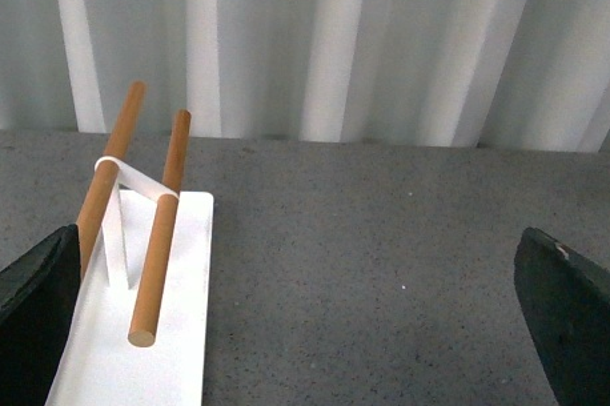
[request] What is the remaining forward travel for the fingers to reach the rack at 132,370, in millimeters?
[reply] 176 mm
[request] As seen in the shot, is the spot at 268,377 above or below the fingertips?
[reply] below
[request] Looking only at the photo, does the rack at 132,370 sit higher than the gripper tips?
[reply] no
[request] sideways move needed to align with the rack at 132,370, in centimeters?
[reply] left: 9.2 cm
